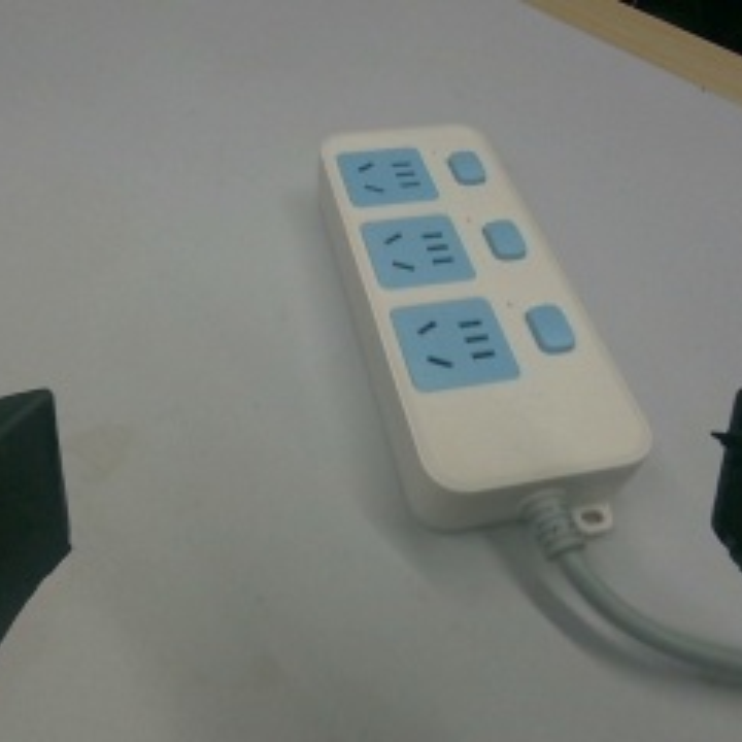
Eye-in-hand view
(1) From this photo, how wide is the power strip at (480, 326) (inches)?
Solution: 2.9 in
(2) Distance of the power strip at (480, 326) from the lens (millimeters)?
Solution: 216 mm
